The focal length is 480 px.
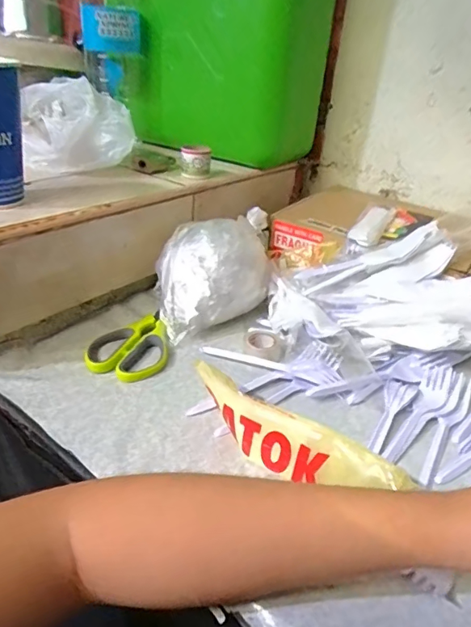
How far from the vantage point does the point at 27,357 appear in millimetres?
459

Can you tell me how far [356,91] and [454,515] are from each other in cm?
67.0

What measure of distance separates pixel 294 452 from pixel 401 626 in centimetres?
12.2

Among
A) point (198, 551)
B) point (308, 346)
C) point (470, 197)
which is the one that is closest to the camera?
point (198, 551)

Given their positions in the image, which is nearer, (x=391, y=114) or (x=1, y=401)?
(x=1, y=401)

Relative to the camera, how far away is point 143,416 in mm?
409

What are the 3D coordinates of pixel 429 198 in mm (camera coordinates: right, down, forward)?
(290, -172, 712)

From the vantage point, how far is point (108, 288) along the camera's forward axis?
0.527 m

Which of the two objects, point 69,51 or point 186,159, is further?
point 69,51

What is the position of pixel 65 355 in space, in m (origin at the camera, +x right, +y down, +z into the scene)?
(-0.168, 0.041, 0.472)

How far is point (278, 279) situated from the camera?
55.2 centimetres

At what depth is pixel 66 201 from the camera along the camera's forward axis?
482 mm

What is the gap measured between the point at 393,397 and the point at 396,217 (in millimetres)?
314

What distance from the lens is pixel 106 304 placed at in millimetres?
545

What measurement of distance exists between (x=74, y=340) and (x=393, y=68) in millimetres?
555

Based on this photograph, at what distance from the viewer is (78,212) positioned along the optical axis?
46.0cm

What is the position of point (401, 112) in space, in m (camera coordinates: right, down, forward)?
(0.239, -0.288, 0.684)

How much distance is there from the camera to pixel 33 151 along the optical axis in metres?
0.548

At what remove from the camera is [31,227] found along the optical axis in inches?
16.60

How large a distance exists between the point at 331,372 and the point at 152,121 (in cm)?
49.3

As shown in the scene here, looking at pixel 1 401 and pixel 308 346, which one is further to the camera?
pixel 308 346

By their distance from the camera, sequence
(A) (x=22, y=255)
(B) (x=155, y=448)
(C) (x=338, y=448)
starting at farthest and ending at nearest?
(A) (x=22, y=255) > (B) (x=155, y=448) > (C) (x=338, y=448)
